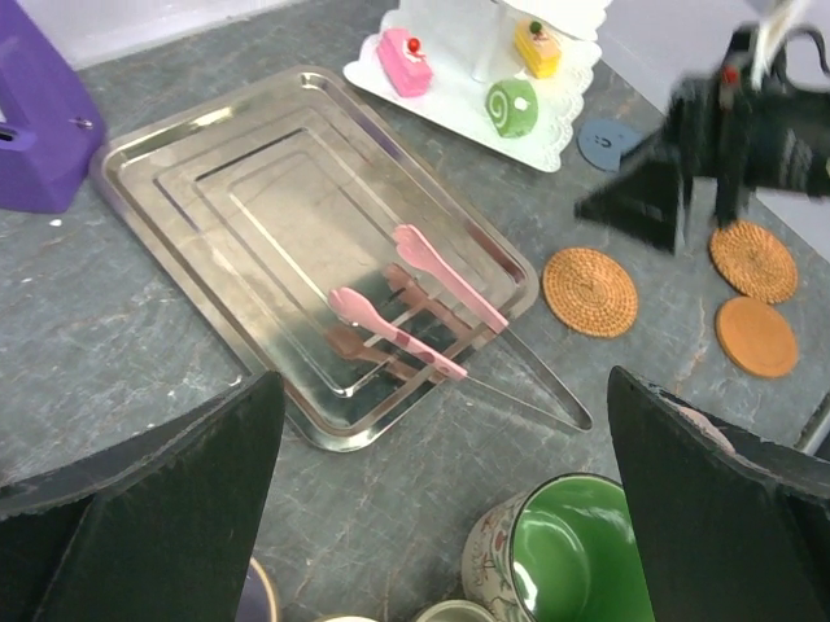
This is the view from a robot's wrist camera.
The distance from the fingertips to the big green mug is 32cm.
